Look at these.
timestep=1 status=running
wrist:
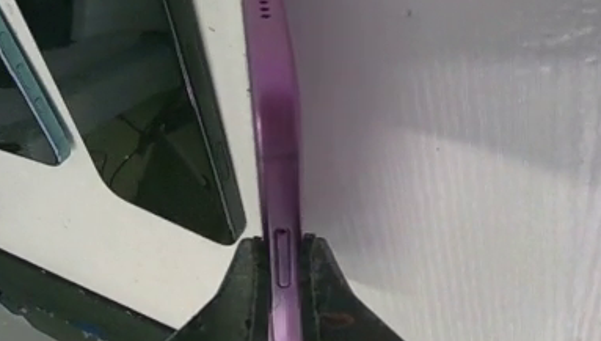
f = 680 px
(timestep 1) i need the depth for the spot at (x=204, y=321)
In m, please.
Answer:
About 0.095 m.
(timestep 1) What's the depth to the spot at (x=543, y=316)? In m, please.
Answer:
About 0.204 m.
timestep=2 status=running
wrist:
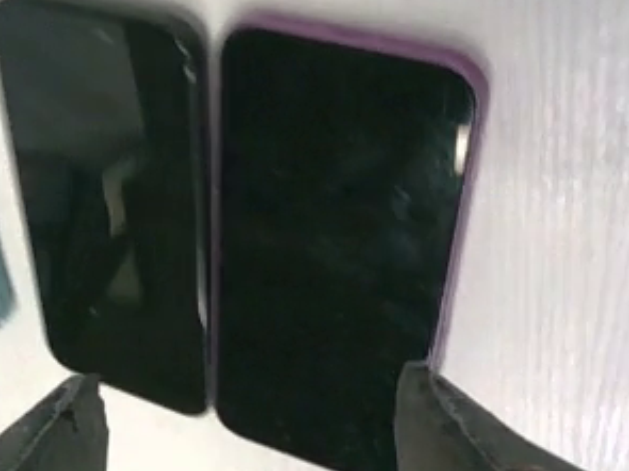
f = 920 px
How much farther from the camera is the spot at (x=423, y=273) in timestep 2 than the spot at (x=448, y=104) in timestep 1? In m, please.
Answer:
0.087 m.
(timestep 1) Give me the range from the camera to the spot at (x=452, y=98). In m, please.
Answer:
About 0.164 m.
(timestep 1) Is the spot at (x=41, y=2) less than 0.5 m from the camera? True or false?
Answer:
True.
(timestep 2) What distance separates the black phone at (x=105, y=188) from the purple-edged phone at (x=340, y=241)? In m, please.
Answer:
About 0.079 m.
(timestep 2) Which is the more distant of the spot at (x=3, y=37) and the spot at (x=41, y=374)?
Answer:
The spot at (x=41, y=374).
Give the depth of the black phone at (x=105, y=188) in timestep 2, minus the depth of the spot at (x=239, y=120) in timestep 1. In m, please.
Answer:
0.067 m.
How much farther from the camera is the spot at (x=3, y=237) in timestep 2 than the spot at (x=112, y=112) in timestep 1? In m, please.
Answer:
0.087 m.
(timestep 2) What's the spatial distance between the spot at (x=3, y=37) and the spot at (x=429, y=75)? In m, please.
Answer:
About 0.130 m.
